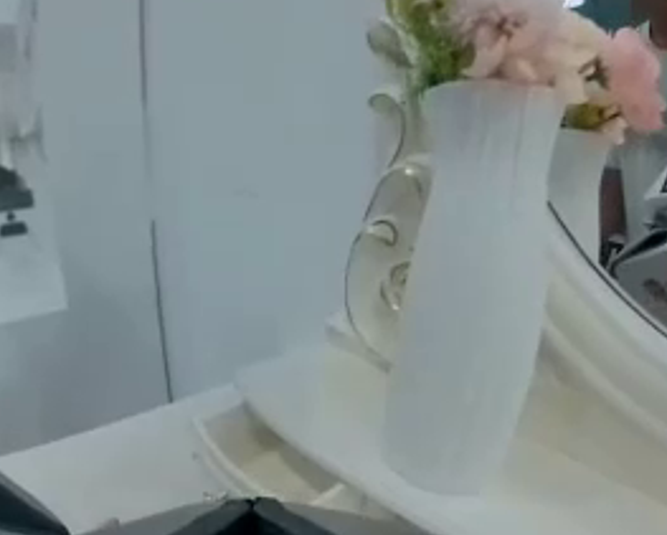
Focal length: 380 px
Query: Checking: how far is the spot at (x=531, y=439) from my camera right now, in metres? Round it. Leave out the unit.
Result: 0.26
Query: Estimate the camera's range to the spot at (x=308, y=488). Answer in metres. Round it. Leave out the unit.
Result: 0.31
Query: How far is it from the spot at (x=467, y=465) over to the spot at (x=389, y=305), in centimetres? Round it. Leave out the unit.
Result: 16
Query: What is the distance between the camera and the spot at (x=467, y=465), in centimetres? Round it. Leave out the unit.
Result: 22
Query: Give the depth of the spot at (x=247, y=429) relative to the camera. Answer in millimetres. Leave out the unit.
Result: 341
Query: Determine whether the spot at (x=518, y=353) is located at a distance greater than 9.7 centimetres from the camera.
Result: yes
